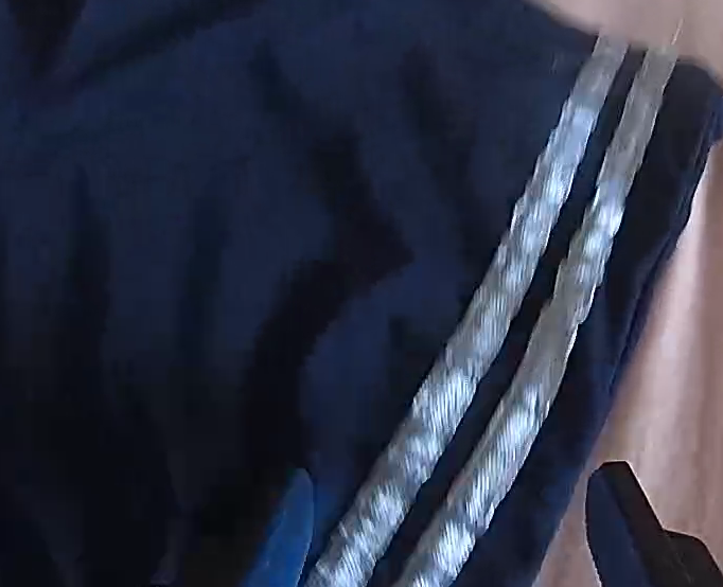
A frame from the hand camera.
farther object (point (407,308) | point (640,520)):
point (407,308)
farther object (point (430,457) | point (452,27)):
point (452,27)
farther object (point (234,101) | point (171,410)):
point (234,101)
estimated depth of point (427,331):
14 centimetres
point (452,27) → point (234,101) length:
7 centimetres
